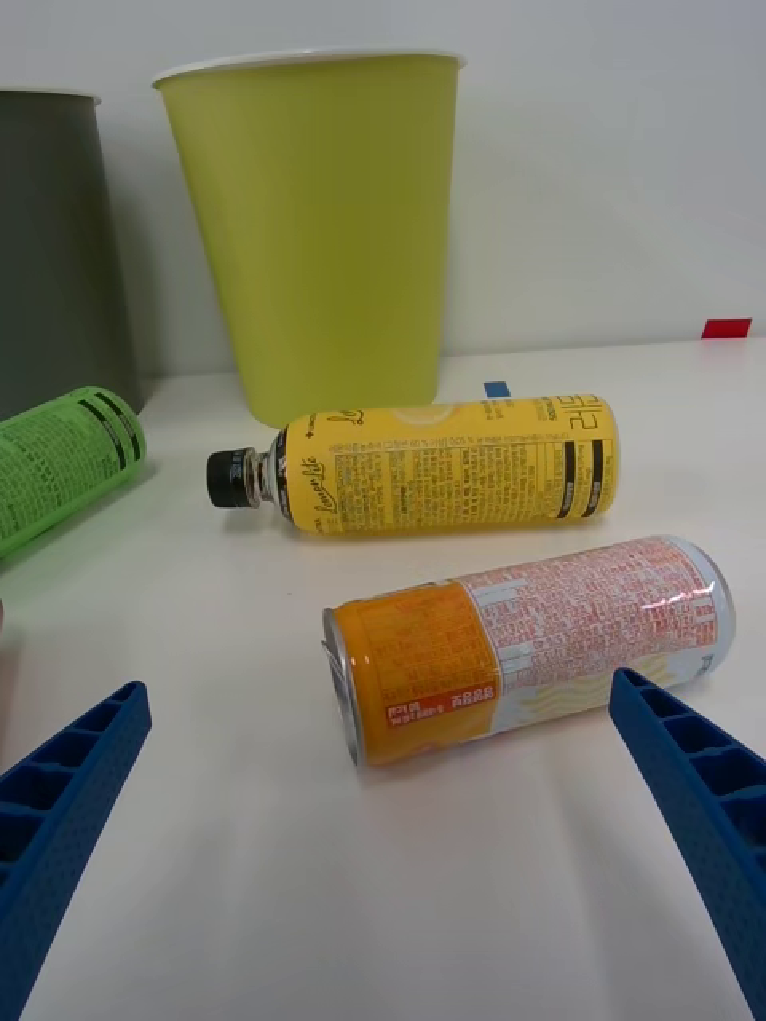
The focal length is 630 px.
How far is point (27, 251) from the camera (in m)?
0.41
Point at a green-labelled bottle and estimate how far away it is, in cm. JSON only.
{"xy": [56, 461], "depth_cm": 34.4}
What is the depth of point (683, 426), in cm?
43.4
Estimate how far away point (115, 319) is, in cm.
49.6
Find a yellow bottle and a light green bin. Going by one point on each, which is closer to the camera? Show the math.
Yellow bottle: pixel (441, 465), depth ≈ 30.1 cm
Light green bin: pixel (318, 225), depth ≈ 38.6 cm
Comparison: 30.1 < 38.6
Closer to the camera: yellow bottle
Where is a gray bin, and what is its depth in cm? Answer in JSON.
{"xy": [56, 241], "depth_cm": 42.6}
